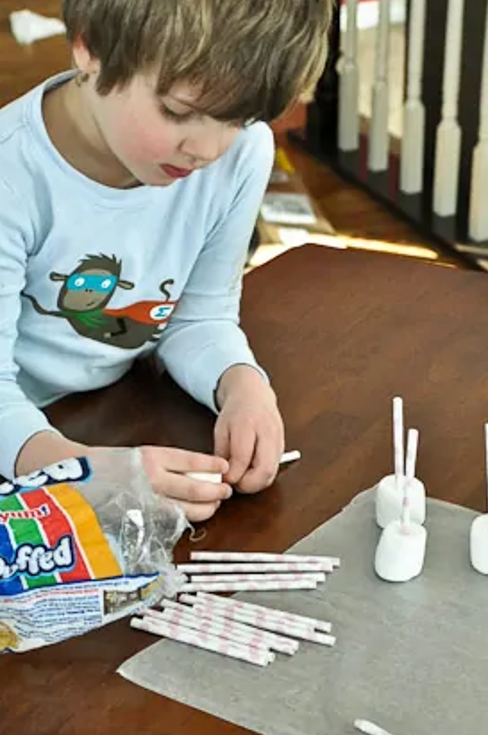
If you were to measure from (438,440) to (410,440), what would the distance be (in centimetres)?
8

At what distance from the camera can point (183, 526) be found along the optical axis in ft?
3.32

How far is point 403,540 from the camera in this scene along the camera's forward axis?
95cm

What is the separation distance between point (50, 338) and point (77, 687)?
17.9 inches

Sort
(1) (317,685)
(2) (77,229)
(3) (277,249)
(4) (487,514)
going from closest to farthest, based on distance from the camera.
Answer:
(1) (317,685), (4) (487,514), (2) (77,229), (3) (277,249)

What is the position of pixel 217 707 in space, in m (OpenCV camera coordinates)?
(-0.02, 0.20, 0.85)

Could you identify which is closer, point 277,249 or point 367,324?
point 367,324

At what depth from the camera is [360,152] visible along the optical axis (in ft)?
12.1

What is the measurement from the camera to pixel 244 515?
104 cm

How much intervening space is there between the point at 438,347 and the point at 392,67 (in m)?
3.18

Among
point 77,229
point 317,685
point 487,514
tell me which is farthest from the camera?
point 77,229

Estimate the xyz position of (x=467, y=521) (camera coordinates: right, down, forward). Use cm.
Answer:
(16, 11, 102)

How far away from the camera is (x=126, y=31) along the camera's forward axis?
1.01m

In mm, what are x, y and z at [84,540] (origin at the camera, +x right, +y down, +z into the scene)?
(-102, 112, 907)

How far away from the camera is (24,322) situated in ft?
4.12

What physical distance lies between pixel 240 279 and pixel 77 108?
0.24 metres

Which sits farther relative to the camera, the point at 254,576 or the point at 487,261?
the point at 487,261

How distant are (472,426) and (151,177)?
12.8 inches

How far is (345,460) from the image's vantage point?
1100 millimetres

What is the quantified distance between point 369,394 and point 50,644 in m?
0.39

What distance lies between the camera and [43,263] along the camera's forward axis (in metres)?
1.21

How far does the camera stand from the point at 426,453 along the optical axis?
3.62 feet

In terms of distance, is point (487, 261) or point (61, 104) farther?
point (487, 261)
